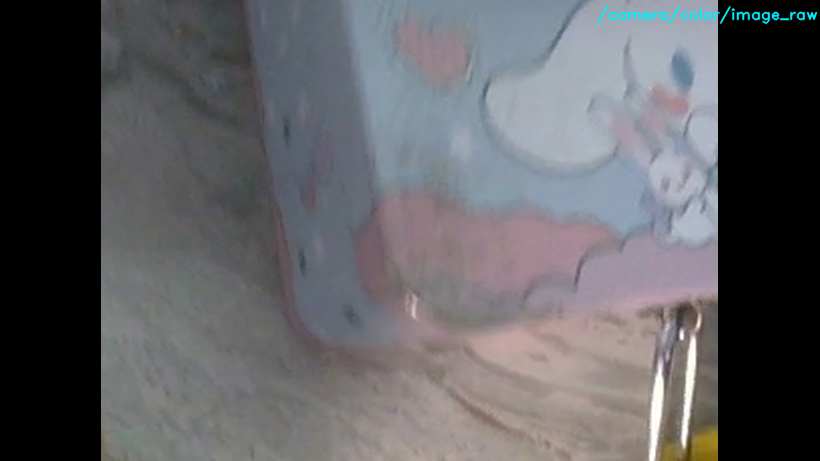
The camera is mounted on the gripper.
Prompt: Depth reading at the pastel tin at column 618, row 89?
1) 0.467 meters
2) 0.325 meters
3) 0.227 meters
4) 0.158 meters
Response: 4

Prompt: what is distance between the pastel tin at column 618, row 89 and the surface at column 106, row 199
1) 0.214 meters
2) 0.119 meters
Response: 2

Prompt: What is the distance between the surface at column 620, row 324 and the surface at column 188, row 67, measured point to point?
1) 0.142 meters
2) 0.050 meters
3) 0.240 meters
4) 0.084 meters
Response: 1

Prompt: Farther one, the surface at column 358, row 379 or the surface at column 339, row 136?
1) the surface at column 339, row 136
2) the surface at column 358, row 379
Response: 2

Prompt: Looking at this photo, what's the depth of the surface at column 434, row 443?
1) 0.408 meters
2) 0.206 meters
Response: 2

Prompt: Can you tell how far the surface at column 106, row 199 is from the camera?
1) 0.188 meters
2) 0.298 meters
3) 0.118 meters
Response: 1

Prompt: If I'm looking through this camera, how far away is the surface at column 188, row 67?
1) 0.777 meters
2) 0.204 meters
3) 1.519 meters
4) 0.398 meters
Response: 2

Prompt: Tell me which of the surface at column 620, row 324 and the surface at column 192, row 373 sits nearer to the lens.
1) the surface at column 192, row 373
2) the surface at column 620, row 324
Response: 1

